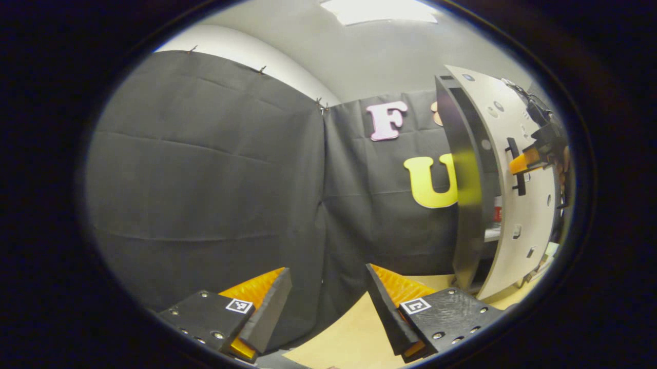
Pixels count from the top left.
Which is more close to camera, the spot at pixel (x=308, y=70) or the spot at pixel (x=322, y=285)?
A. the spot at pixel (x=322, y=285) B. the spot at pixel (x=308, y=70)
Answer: A
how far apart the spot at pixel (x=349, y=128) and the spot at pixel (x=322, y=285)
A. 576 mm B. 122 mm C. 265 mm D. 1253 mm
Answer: D
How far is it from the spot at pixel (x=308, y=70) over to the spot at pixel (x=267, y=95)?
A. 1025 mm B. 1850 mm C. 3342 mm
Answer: B
